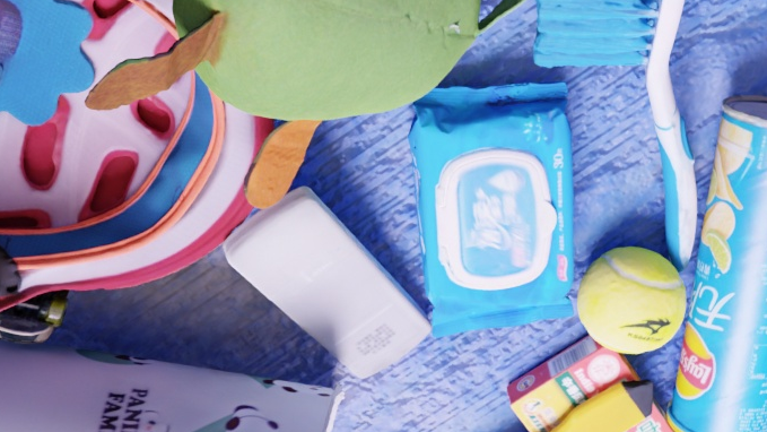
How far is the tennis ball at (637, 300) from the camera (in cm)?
63.0
